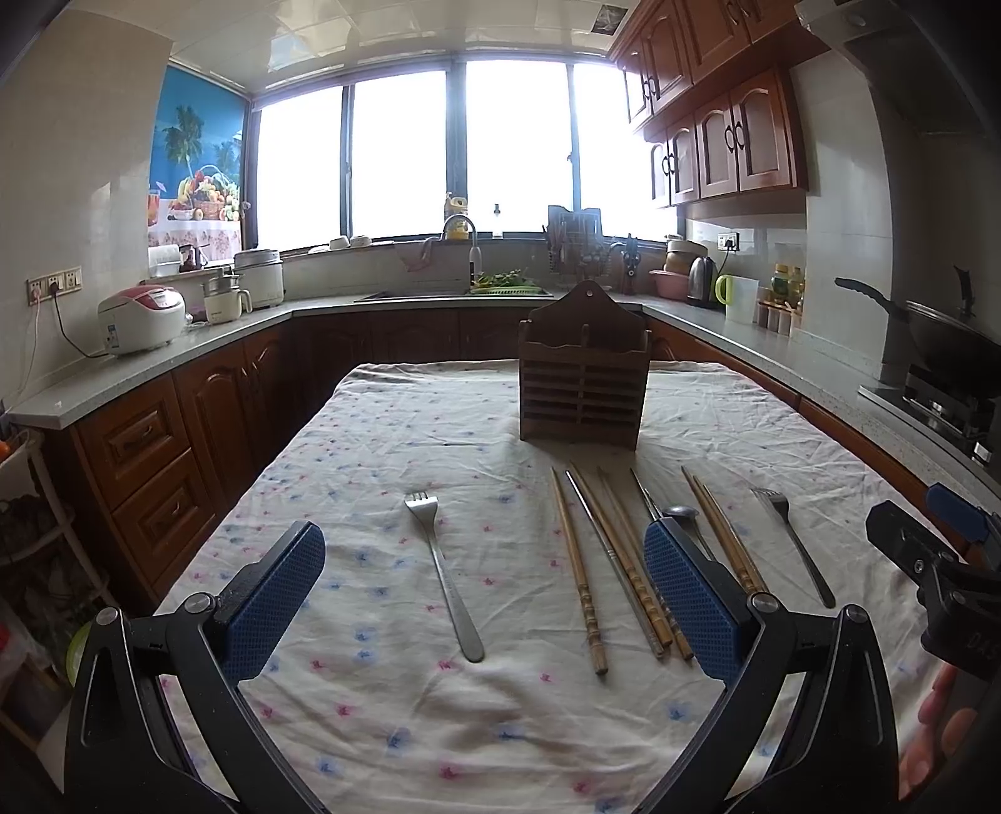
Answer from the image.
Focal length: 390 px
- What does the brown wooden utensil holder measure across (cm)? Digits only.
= 14.5
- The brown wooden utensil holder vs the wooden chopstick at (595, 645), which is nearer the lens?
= wooden chopstick
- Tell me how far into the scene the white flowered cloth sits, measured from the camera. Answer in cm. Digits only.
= 16.2
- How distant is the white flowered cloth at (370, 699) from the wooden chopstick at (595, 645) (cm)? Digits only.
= 13.5
